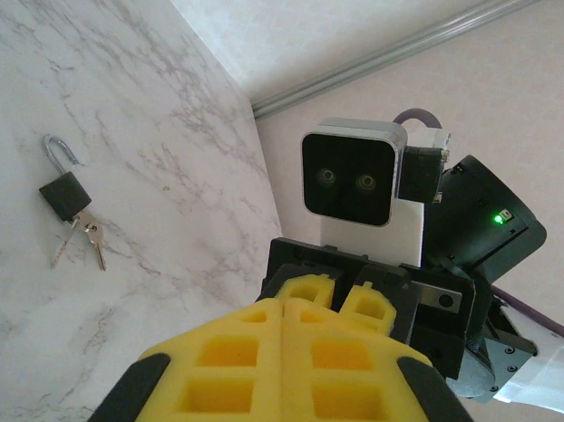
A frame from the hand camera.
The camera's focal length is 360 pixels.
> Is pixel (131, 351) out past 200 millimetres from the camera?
yes
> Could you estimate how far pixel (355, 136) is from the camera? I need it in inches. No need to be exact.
6 inches
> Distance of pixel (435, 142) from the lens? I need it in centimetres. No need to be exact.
16 centimetres
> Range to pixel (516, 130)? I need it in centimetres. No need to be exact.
73 centimetres
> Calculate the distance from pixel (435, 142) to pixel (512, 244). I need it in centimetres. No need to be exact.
11 centimetres
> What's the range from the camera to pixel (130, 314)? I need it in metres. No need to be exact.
0.29 metres
